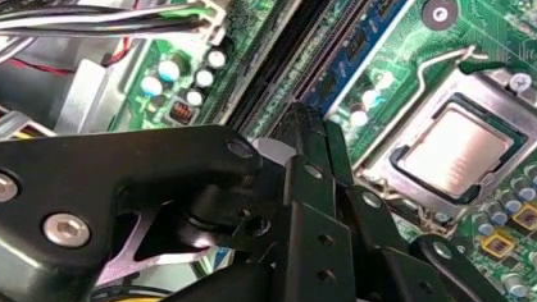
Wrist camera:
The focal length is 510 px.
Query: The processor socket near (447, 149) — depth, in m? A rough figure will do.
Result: Depth: 0.19 meters.
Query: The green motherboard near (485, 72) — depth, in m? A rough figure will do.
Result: Depth: 0.18 meters.
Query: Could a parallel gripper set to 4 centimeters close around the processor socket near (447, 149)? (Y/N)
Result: N
